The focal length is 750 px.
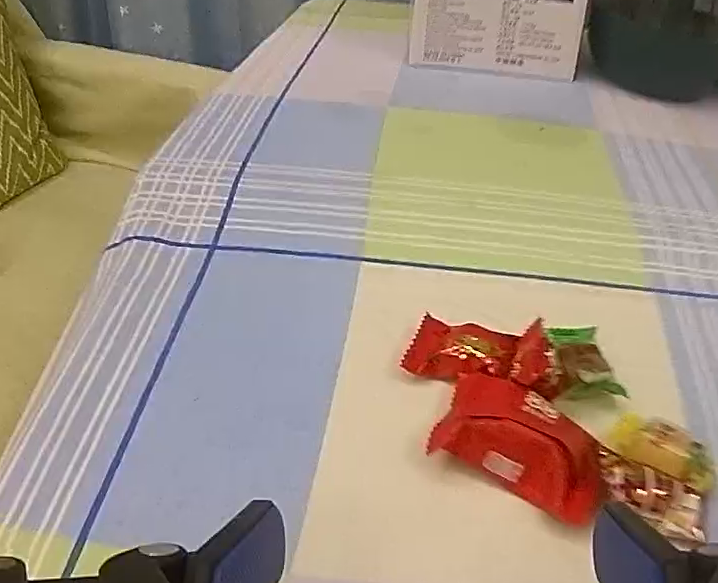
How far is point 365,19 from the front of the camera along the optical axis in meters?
0.67

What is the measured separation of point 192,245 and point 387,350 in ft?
0.41

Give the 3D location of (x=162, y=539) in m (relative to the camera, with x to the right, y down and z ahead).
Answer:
(-0.071, 0.086, 0.249)

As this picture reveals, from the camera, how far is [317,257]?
377mm

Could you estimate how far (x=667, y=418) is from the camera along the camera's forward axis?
11.61 inches

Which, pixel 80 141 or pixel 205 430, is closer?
pixel 205 430

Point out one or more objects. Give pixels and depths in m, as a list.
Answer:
- yellow-green packet (661, 447): 0.260 m
- green candy (585, 360): 0.305 m
- large red packet (520, 455): 0.259 m
- checked tablecloth (501, 200): 0.422 m

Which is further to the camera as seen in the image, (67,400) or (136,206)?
(136,206)

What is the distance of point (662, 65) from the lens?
53.7cm

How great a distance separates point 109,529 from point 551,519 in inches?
6.34

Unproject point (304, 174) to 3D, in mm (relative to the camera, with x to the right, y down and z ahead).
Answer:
(-33, -69, 438)

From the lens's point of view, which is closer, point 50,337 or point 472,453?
point 472,453

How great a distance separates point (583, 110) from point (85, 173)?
81.3cm

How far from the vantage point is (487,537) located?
0.25m

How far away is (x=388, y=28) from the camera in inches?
25.54

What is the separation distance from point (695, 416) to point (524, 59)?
14.18 inches

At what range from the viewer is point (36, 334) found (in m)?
0.81

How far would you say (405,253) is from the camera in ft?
1.25
